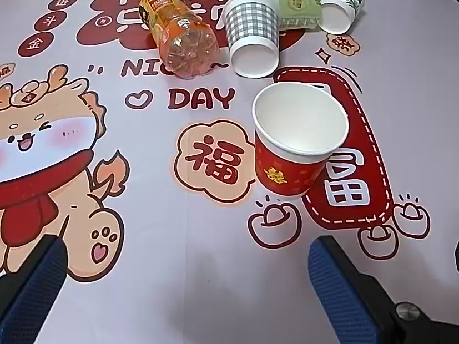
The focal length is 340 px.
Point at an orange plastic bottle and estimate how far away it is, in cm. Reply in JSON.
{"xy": [180, 34], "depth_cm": 33.6}
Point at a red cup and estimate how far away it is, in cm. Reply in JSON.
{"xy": [291, 150], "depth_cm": 21.6}
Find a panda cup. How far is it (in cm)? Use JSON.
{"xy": [341, 0], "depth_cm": 39.6}
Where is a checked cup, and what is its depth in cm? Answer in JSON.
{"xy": [253, 29], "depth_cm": 34.2}
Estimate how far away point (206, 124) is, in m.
0.335
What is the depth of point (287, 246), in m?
0.251
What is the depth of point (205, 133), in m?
0.328
